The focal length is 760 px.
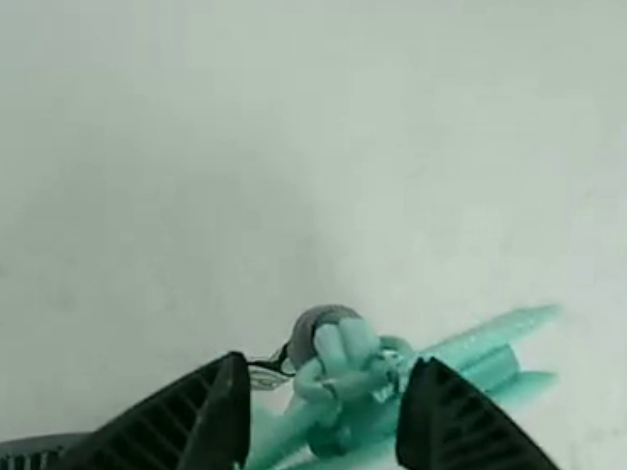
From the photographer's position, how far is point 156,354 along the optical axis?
343mm

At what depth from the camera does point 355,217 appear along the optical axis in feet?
1.205

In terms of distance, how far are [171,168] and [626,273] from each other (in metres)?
0.223

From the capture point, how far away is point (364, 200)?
0.370 meters

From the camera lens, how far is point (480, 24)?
400mm

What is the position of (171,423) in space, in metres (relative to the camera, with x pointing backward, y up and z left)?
(-0.110, -0.028, 0.021)

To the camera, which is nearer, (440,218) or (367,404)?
(367,404)

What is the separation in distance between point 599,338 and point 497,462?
0.903ft

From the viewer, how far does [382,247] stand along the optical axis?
0.364m

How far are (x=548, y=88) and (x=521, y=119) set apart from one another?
22 millimetres

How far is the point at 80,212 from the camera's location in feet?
1.182

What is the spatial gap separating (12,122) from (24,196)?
0.039 metres

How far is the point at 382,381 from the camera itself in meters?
0.147

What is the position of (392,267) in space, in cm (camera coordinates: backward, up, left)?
(-36.1, -1.6, -3.8)

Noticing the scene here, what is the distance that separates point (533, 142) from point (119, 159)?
8.02 inches

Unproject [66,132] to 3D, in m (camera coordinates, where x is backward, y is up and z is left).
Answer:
(-0.371, 0.050, 0.121)

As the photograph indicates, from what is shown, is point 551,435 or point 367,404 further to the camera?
point 551,435

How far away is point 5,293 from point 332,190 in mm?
160

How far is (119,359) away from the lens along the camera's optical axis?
13.44 inches

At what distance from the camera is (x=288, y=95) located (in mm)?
383
